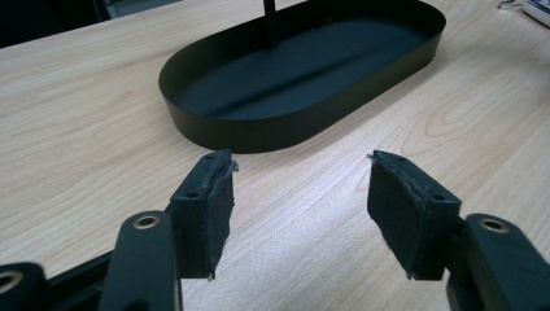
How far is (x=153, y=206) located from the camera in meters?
0.174

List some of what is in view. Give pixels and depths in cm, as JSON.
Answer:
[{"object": "counter", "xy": [78, 130], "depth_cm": 23.5}]

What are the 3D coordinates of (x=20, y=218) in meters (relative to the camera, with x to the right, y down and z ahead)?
(-0.159, 0.039, 0.175)

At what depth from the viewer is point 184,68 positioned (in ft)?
0.861

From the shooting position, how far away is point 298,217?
16.2cm

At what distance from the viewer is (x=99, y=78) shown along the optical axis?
29.8cm

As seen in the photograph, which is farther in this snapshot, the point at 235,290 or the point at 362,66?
the point at 362,66

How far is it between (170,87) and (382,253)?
0.204m

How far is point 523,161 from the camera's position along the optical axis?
0.591ft

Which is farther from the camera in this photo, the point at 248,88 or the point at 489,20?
the point at 489,20

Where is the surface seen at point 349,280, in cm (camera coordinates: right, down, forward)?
(3.6, 6.0, 13.6)

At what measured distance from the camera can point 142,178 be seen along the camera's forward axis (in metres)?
0.192

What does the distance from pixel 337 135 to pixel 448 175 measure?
0.248ft

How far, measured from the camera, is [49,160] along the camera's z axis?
0.692 ft

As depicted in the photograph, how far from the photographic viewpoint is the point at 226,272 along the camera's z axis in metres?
0.143

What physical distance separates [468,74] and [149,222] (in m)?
0.295

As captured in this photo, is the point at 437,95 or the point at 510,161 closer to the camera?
the point at 510,161

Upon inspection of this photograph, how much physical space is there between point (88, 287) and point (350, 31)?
1.146 feet
